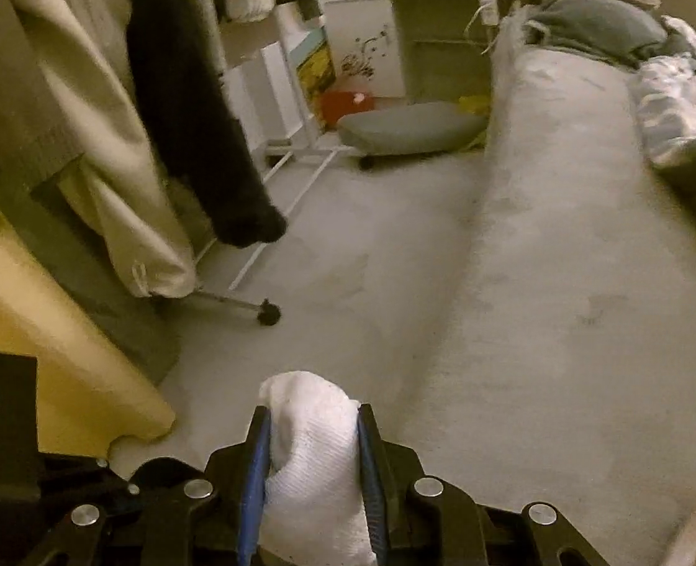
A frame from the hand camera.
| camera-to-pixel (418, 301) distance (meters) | 0.797 |
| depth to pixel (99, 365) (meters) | 0.558 |
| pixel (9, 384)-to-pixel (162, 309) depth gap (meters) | 0.786 |
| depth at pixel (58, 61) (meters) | 0.264 |
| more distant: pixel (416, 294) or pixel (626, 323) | pixel (416, 294) |
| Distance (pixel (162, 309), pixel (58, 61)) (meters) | 0.706 |
